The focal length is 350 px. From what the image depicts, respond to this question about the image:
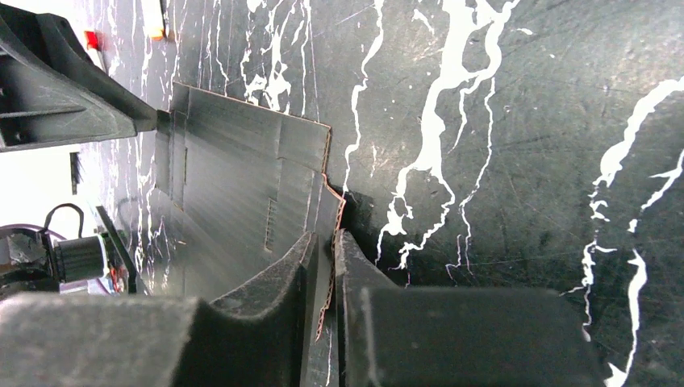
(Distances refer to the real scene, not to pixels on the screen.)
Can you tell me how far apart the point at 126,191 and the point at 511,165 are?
0.456m

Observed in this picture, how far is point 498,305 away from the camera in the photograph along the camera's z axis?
33mm

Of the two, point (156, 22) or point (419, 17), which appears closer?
point (419, 17)

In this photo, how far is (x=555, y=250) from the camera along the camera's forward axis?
9.6 cm

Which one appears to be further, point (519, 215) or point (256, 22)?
point (256, 22)

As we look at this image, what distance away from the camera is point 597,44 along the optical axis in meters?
0.085

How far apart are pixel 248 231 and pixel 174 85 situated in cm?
15.0

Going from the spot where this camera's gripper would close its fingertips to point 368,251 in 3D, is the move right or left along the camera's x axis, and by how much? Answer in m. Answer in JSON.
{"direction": "right", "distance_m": 0.019}

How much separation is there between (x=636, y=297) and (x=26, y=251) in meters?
0.577

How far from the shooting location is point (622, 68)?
0.082 metres

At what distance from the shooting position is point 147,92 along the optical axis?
332 millimetres

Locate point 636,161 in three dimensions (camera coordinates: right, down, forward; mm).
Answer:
(69, -8, 82)

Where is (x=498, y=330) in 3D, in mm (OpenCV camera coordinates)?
(14, 12, 32)

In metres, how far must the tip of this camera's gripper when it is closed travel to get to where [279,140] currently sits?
0.063

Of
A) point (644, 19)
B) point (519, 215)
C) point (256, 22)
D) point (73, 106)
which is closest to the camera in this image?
point (644, 19)

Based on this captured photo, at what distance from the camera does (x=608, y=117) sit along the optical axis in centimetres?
8.5

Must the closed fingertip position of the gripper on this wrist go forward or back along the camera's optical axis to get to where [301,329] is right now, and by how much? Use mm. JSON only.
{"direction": "back", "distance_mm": 46}

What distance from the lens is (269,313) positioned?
61 mm

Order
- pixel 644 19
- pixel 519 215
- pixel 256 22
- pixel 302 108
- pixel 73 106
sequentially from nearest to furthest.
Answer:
pixel 644 19, pixel 519 215, pixel 302 108, pixel 256 22, pixel 73 106

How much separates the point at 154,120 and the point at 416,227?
26.9cm

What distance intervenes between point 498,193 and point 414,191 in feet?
0.100

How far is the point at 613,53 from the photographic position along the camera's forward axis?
83mm

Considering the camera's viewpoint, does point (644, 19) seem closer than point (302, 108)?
Yes

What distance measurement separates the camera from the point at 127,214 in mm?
437

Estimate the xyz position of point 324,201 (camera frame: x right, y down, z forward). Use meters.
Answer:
(-0.008, 0.002, 0.160)

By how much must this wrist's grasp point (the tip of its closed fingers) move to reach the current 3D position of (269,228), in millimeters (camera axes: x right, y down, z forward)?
(-34, 0, 47)
